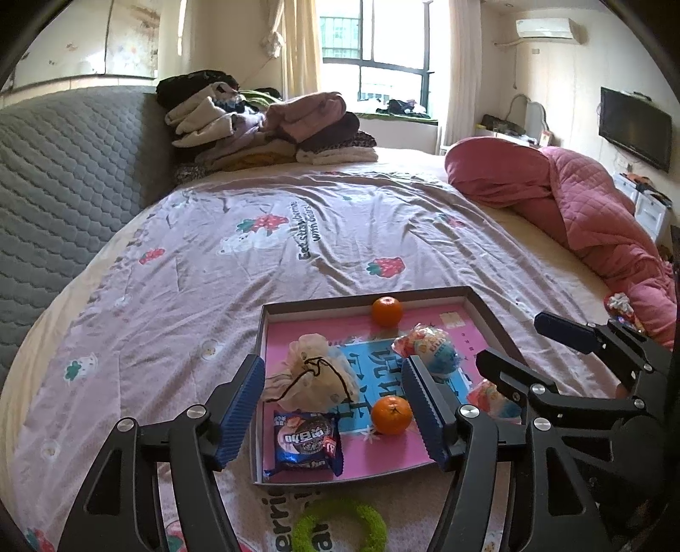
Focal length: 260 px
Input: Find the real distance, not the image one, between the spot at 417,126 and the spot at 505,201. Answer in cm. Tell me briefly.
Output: roughly 230.9 centimetres
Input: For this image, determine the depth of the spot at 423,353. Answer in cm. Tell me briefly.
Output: Approximately 25.4 centimetres.
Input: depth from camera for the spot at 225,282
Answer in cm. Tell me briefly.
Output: Approximately 40.2 centimetres.
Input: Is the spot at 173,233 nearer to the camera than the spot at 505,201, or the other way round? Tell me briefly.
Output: The closer one is the spot at 173,233.
